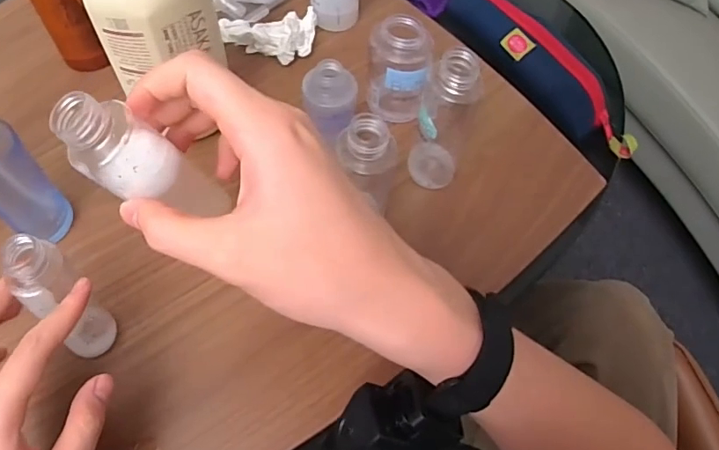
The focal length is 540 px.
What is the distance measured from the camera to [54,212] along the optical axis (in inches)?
13.52

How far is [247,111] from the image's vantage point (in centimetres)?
21.7

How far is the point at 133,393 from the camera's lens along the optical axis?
32.0cm

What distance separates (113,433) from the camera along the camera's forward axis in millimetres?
304

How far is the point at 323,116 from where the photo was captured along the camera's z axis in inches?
13.67

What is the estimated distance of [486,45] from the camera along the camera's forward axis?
1.599 ft

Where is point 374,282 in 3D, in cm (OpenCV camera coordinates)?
(0.7, 2.3, 22.4)

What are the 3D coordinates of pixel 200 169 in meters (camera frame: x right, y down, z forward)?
(-0.087, -0.031, 0.288)

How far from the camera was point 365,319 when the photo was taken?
0.738ft

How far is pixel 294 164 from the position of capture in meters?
0.217

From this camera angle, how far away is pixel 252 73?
0.446 meters
